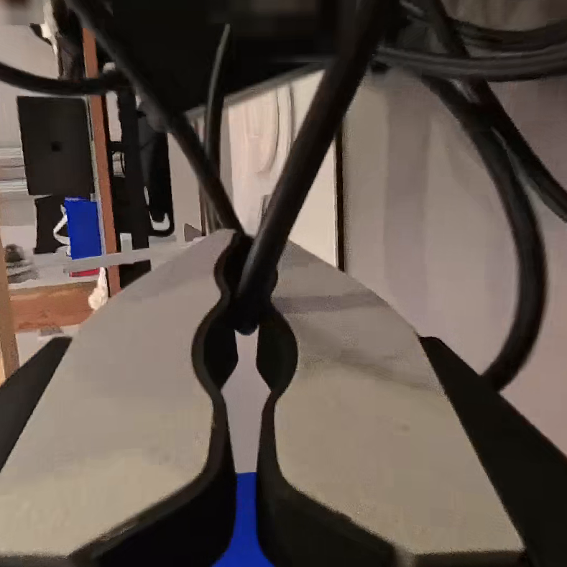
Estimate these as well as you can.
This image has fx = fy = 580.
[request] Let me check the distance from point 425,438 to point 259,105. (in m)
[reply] 0.269 m
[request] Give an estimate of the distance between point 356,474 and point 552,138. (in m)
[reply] 0.111 m
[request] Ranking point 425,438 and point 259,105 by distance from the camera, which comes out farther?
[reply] point 259,105
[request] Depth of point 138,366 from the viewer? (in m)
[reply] 0.087 m
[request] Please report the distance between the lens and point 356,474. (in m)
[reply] 0.073 m
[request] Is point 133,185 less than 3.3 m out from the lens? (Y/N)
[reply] Y
